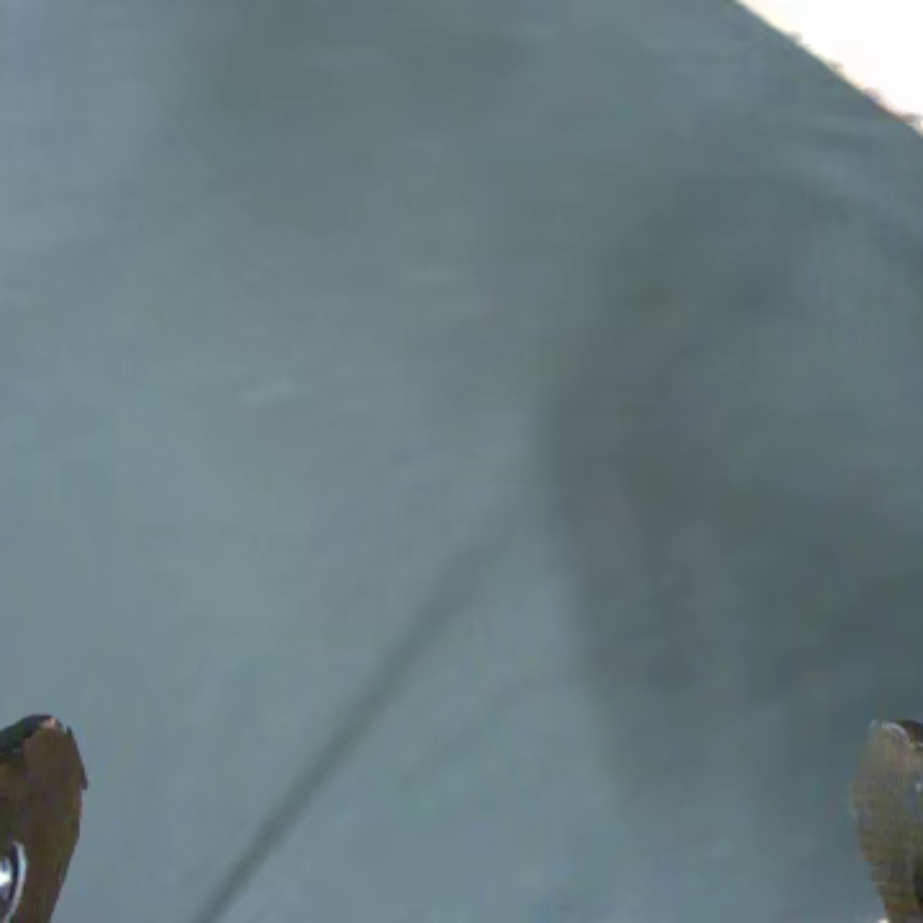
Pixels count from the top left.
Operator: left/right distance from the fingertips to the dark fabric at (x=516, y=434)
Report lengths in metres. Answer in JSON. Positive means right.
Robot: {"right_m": 0.012}
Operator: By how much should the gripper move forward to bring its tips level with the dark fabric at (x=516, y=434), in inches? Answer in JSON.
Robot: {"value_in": 4.6}
